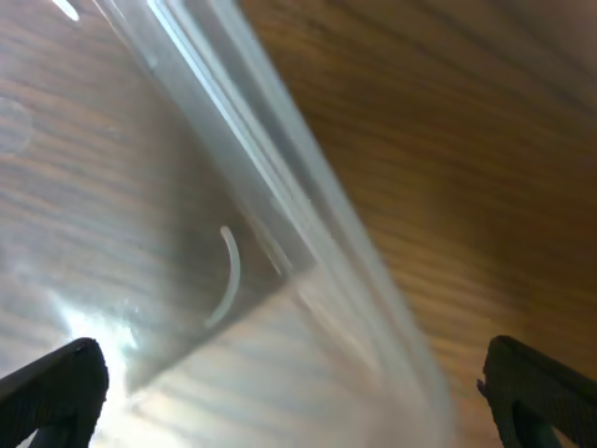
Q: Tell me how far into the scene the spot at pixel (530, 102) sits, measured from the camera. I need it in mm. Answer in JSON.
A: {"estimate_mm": 169}
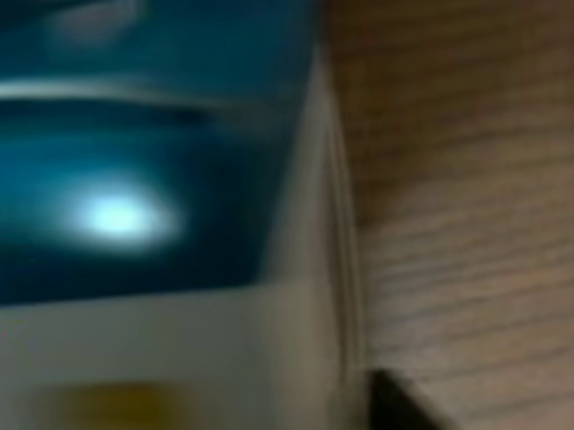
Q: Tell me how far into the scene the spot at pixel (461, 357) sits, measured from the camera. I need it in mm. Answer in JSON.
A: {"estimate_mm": 129}
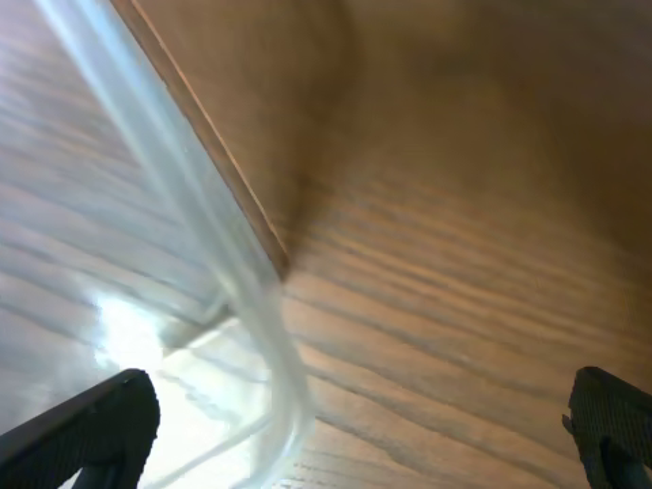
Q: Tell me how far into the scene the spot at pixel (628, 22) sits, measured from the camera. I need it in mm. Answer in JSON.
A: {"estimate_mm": 172}
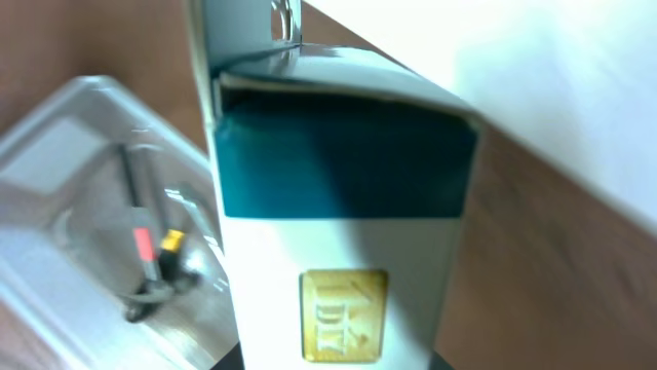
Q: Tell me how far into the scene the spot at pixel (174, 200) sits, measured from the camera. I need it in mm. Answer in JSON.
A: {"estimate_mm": 389}
